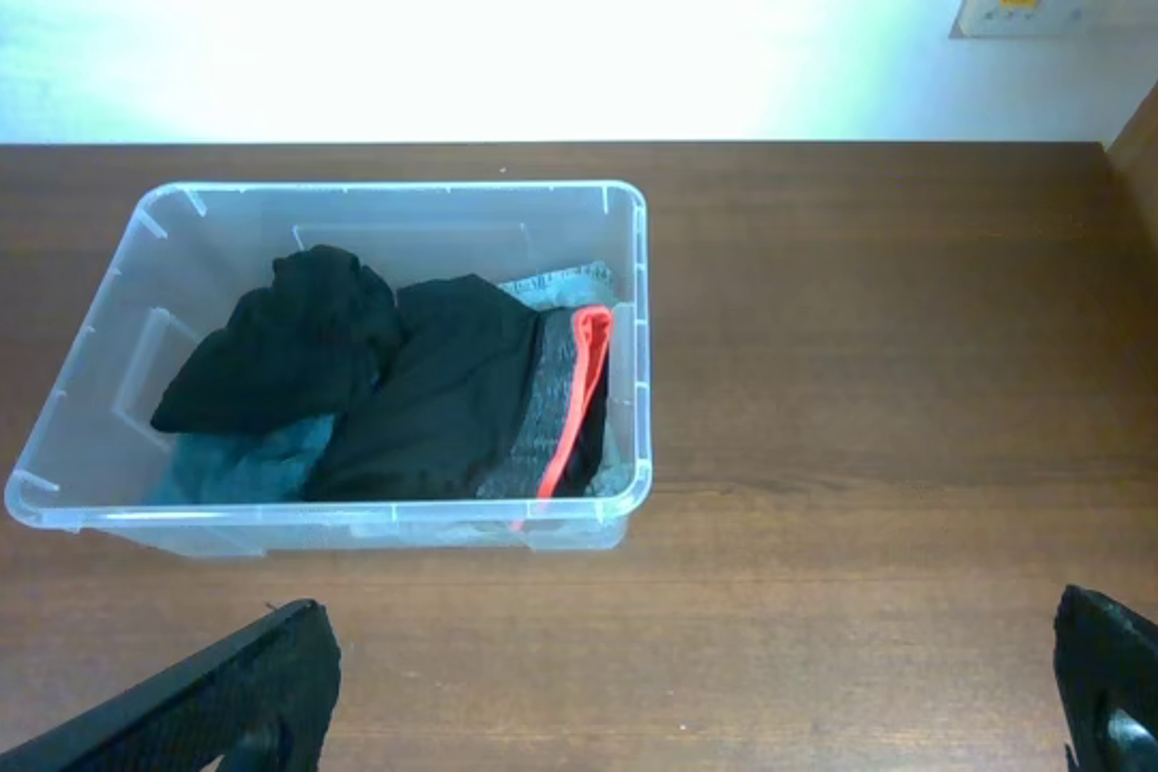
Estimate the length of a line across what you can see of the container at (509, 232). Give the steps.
Real span ≈ 38.7 cm
Edges: (62, 370), (648, 367)
Apparent span = √((648 - 62)² + (370 - 367)²) = 586 px
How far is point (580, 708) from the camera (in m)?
0.485
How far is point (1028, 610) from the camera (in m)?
0.530
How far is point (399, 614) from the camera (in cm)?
51.3
